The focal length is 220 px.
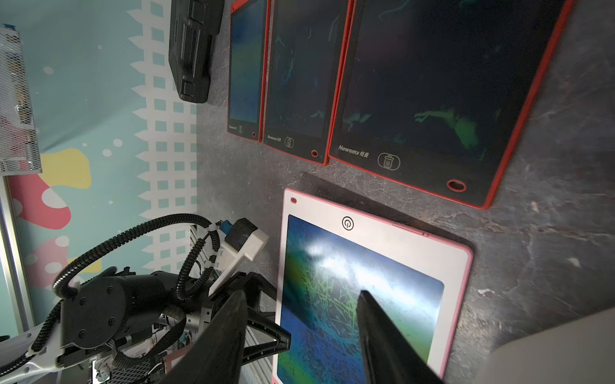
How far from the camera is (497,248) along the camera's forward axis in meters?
0.137

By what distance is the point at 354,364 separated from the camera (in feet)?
0.740

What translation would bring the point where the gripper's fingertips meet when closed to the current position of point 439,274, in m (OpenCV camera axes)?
(0.103, 0.011, 0.067)

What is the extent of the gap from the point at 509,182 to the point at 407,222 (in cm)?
7.0

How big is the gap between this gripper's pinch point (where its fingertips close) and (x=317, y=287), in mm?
172

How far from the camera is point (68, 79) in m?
0.534

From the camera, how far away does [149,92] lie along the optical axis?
638mm

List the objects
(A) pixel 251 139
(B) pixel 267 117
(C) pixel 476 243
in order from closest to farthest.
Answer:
(C) pixel 476 243 < (B) pixel 267 117 < (A) pixel 251 139

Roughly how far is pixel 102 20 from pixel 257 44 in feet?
1.687

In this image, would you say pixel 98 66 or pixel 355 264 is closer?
pixel 355 264

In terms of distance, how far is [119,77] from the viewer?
0.591 m

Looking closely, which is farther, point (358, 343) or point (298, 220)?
point (298, 220)

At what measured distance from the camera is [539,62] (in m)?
0.117

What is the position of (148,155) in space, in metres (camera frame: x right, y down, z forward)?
(-0.484, -0.092, 0.676)

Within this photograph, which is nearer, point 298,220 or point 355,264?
point 355,264

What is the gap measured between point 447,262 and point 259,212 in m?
0.290

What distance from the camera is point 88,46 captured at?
1.771 ft

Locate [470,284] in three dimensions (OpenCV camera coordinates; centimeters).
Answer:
(11.7, 6.3, 14.9)

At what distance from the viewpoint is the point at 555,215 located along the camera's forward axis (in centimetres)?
11.7

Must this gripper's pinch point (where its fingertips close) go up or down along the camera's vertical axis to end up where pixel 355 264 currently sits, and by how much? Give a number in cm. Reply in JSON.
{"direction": "down", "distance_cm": 2.2}

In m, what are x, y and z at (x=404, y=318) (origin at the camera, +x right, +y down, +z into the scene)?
(0.088, 0.107, 0.186)

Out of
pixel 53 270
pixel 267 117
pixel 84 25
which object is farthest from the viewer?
pixel 53 270

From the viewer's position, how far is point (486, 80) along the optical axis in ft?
0.438

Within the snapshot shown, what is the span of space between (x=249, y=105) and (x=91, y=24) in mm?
523

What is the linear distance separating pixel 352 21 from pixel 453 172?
0.523ft

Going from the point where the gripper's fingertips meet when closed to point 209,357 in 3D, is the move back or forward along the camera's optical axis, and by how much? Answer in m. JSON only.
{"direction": "back", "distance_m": 0.034}
